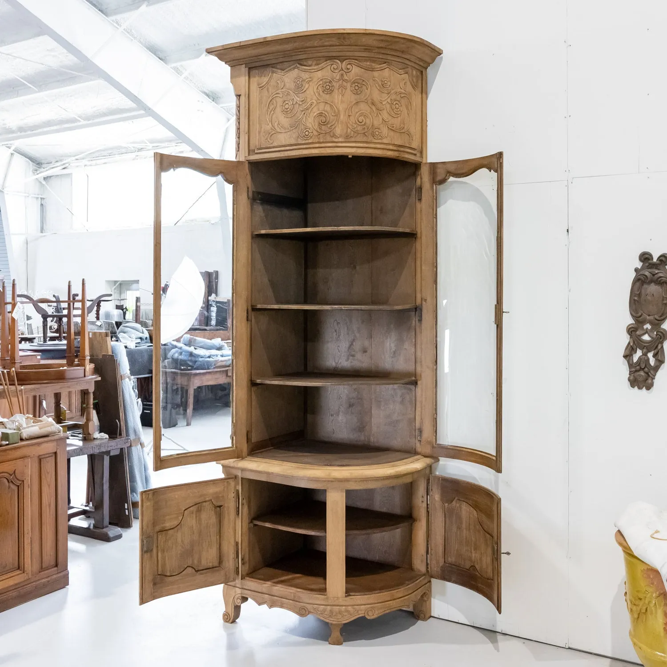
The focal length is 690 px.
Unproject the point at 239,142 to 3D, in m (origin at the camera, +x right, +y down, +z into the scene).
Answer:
(-0.49, -0.99, 3.57)

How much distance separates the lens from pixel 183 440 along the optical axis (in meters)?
3.44

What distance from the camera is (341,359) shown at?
13.1 feet

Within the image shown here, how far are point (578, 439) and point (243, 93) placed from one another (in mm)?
2390

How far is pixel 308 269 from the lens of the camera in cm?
408

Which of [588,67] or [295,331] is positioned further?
[295,331]

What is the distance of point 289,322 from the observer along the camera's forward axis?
13.0ft

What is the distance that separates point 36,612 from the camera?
3.67 m

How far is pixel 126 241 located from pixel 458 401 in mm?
11871

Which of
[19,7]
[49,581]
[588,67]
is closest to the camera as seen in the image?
[588,67]

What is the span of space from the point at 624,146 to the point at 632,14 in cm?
58

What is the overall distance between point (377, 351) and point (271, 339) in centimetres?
59

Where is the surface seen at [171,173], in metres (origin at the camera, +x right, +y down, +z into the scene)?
(-0.80, -0.79, 3.39)

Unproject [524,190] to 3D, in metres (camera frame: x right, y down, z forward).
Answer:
(0.93, -0.70, 3.37)

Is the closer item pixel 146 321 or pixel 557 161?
pixel 557 161

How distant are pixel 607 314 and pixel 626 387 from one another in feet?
1.14

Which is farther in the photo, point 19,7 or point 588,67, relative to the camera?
point 19,7

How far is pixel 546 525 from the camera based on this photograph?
3340 mm

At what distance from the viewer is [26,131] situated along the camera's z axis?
1260 centimetres

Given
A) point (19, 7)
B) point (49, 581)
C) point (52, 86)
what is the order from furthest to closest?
point (52, 86) > point (19, 7) > point (49, 581)

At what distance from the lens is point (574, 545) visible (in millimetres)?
3279

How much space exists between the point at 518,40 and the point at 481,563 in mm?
2540

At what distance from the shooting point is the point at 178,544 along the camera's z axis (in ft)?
11.1
